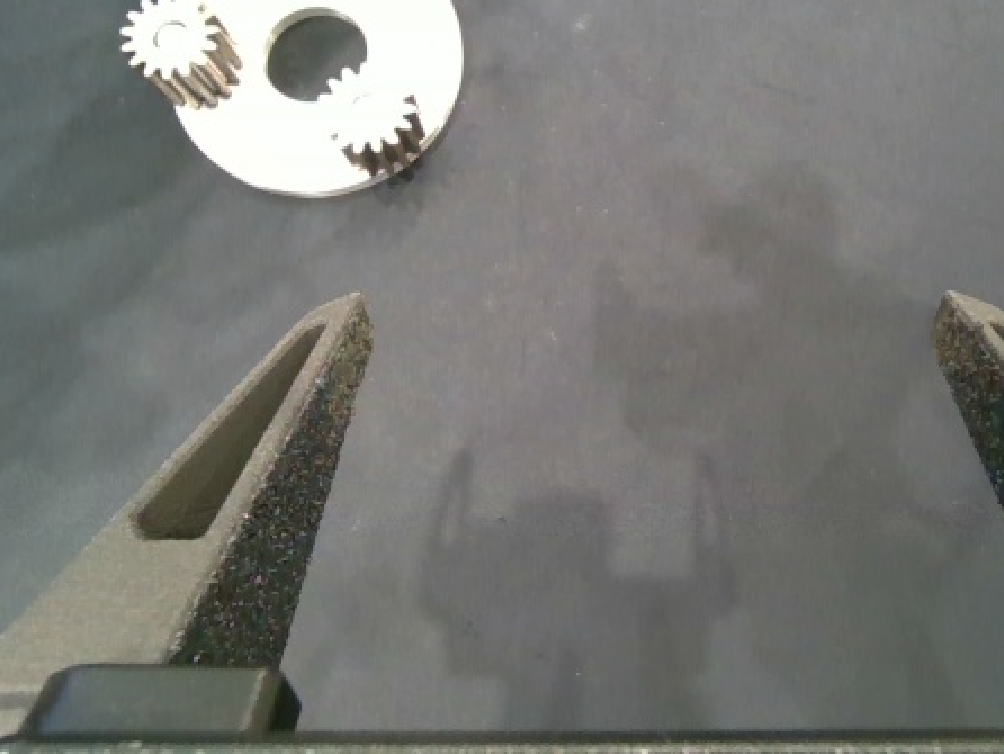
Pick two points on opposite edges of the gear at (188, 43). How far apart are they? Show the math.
True size ≈ 4.0 cm
Opposite edges: (153, 83), (213, 16)
Apparent size = √((213 - 153)² + (83 - 16)²) = 90 px
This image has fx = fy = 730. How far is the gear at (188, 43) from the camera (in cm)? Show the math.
Depth = focal length × true size / apparent size = 730 × 4.0 / 90 = 32.4 cm
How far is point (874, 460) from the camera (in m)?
0.326
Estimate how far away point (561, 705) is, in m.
0.303
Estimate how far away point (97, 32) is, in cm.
35.4
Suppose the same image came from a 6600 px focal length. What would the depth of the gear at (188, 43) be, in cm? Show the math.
Depth = focal length × true size / apparent size = 6600 × 4.0 / 90 = 293.3 cm
